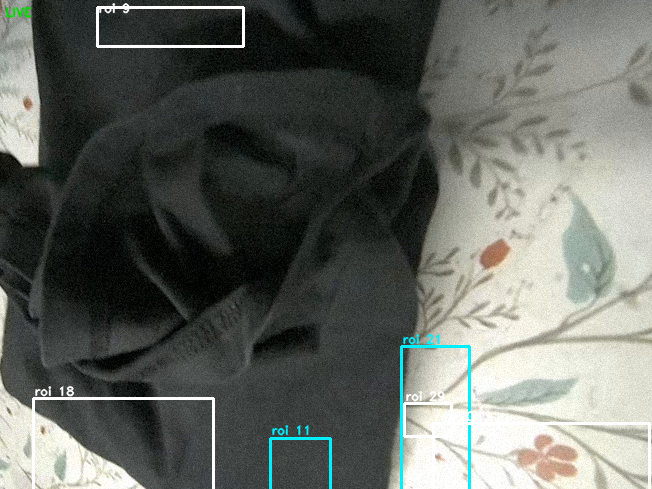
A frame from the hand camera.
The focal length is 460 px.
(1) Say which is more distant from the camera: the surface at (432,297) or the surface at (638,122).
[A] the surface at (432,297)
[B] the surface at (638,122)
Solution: A
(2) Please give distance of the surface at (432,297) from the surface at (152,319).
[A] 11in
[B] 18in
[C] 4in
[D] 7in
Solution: C
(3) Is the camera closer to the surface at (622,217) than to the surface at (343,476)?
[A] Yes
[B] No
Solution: A
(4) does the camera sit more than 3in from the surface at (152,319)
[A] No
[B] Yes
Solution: B
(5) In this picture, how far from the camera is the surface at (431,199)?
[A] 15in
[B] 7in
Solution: B
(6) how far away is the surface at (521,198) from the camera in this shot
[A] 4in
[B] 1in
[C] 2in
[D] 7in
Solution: D
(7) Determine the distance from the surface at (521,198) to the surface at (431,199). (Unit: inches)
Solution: 1in
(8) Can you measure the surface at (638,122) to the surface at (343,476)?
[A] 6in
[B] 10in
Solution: A
